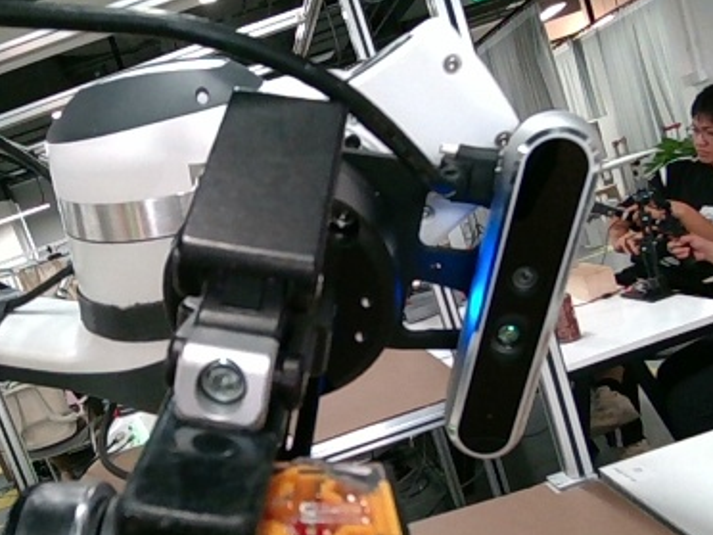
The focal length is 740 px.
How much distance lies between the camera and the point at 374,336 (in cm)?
22.9

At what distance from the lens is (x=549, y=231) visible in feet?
0.68

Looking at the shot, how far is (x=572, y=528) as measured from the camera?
1.10 m

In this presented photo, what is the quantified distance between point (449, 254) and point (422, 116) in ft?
0.14

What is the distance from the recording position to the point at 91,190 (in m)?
0.28

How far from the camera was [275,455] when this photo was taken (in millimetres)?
129

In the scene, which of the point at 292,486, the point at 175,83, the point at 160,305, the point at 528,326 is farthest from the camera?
the point at 160,305

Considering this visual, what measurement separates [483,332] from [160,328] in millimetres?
148

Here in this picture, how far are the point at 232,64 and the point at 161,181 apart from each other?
0.164ft

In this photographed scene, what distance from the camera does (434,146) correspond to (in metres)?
0.24

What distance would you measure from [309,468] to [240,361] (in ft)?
0.08

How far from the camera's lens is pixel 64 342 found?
34.4cm

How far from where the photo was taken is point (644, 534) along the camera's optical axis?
3.391 ft

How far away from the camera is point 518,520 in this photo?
3.854 feet

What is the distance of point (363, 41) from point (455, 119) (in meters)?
1.71

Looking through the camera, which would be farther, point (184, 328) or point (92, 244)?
point (92, 244)

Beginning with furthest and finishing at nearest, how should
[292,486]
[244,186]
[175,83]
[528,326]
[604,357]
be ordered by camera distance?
[604,357], [175,83], [528,326], [244,186], [292,486]

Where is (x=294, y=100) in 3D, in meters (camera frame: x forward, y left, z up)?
(0.177, 0.015, 0.039)

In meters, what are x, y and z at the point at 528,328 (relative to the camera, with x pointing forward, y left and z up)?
(0.216, -0.048, -0.018)

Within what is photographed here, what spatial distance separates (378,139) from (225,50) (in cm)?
4.8

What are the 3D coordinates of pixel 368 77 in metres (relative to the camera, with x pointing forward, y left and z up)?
(0.236, -0.003, 0.058)

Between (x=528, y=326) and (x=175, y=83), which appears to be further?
(x=175, y=83)
